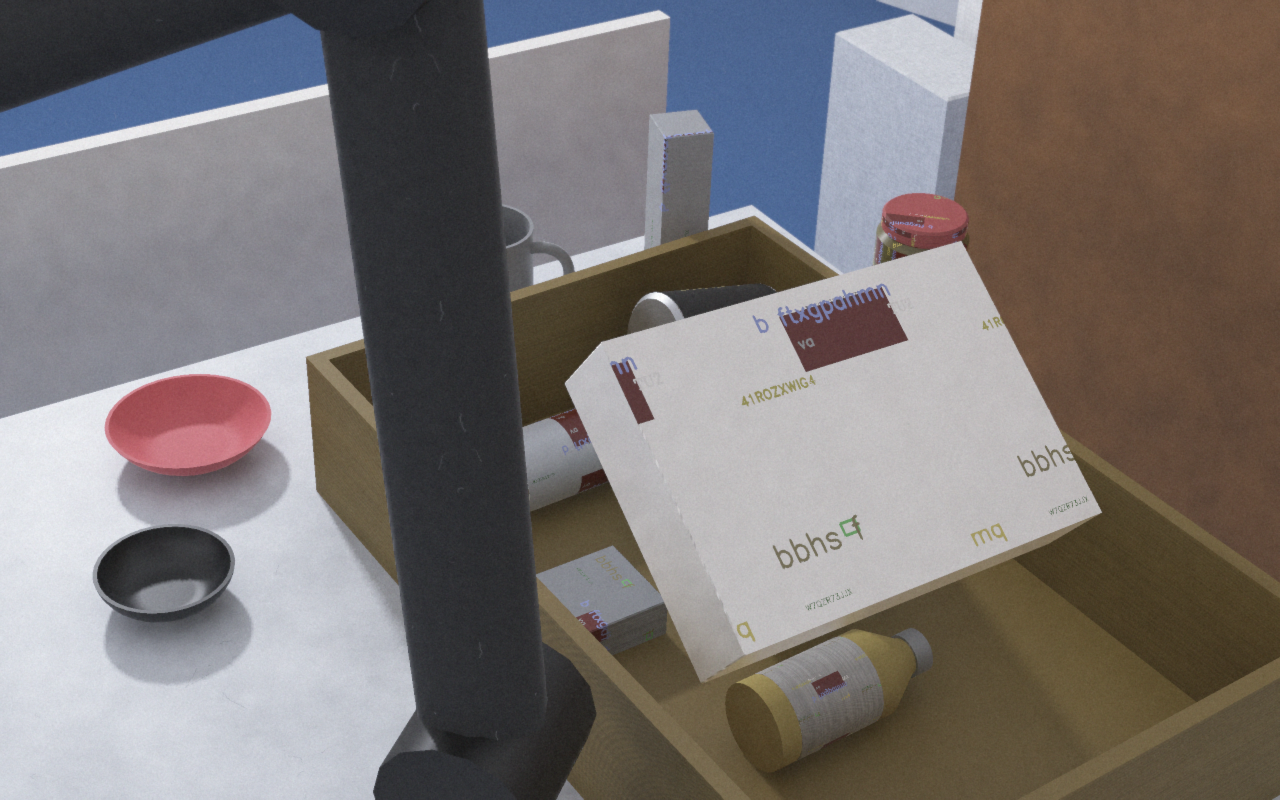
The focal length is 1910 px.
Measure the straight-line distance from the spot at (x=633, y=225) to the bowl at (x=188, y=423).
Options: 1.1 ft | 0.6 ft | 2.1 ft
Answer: 2.1 ft
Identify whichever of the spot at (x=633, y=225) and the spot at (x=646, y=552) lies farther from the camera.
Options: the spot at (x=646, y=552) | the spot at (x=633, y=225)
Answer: the spot at (x=633, y=225)
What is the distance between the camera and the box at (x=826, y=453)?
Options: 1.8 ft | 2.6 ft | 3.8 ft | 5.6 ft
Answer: 3.8 ft
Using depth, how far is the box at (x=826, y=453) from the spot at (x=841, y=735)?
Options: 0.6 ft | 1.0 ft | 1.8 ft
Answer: 0.6 ft
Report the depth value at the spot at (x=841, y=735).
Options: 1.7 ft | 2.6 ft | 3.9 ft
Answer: 3.9 ft
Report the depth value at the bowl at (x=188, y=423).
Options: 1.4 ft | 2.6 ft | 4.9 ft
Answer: 4.9 ft
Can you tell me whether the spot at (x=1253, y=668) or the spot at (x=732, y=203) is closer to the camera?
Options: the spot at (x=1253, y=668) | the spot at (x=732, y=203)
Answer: the spot at (x=1253, y=668)
